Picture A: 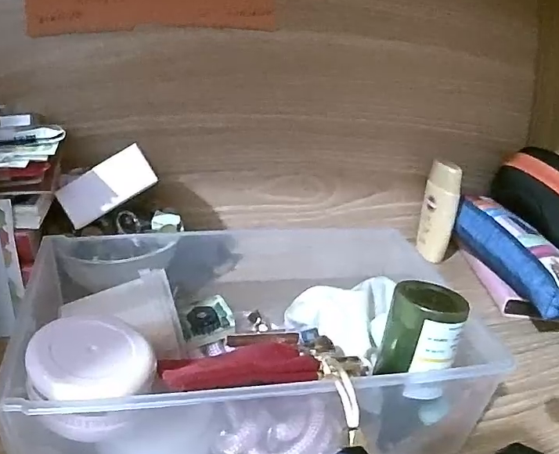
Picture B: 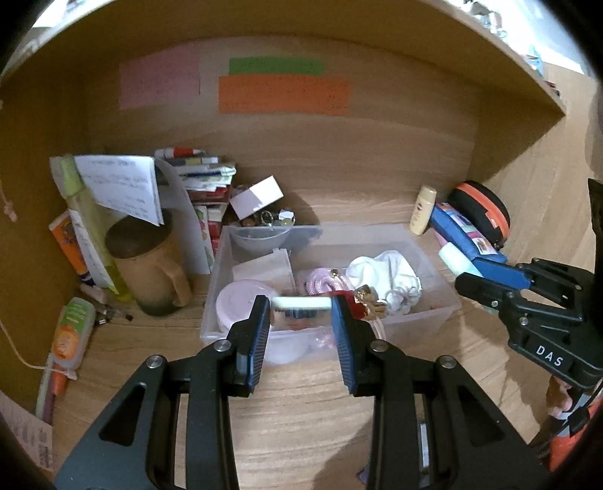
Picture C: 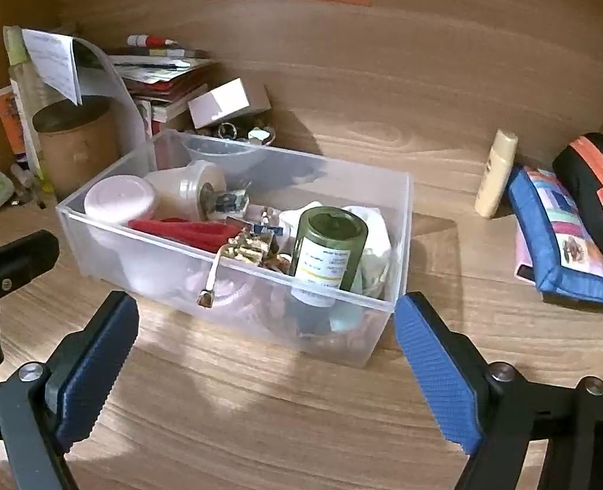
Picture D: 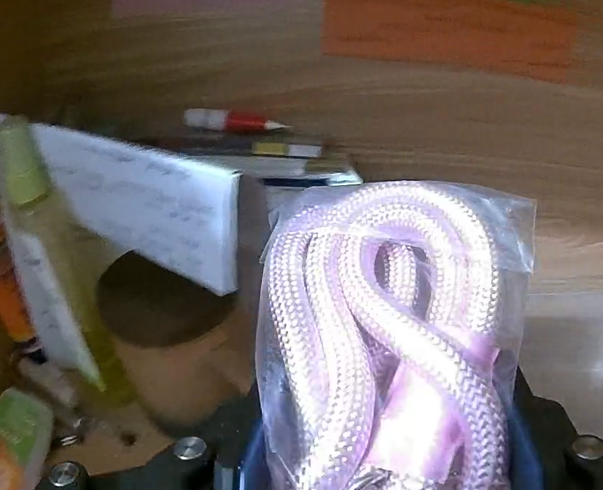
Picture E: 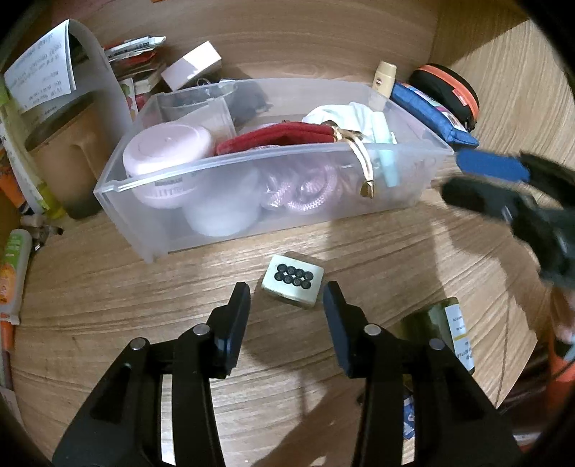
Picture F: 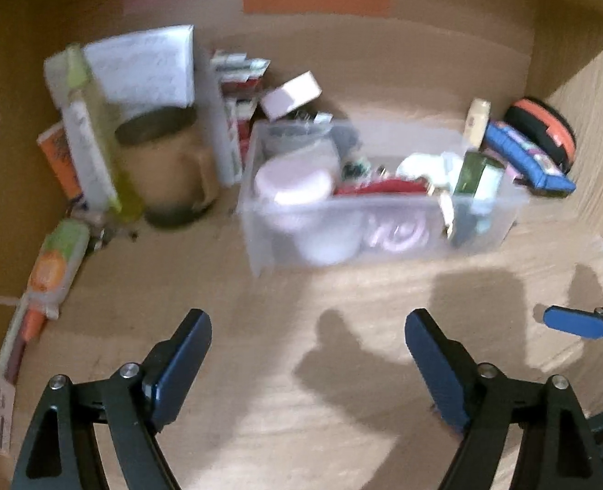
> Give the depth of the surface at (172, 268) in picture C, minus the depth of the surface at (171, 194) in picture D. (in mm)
34 millimeters
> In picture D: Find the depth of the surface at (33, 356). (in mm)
Around 317 millimeters
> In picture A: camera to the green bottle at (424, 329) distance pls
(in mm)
Around 216 millimeters
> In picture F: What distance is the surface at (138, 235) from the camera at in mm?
Around 276 millimeters
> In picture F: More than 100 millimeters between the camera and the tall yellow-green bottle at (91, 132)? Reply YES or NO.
YES
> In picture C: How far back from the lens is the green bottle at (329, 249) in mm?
Around 195 millimeters
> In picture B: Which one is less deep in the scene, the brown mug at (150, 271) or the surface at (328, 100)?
The brown mug at (150, 271)
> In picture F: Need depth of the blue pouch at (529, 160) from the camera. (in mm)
Around 301 millimeters
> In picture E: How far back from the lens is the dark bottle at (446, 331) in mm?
Around 87 millimeters
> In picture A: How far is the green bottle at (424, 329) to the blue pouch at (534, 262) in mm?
Around 230 millimeters
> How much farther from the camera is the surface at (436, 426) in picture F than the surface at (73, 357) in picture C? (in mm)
67 millimeters
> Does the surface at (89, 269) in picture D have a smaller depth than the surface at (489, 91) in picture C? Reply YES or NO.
YES
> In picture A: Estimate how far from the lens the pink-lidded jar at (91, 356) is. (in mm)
Around 193 millimeters
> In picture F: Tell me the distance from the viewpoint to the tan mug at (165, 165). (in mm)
Around 226 millimeters
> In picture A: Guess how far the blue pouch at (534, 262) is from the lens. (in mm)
Around 381 millimeters
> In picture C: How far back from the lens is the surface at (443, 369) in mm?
Around 85 millimeters
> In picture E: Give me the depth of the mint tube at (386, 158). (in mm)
Around 129 millimeters
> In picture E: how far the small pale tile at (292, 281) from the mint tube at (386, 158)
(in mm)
Around 99 millimeters
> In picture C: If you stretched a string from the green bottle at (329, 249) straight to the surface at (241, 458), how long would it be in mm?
Around 133 millimeters
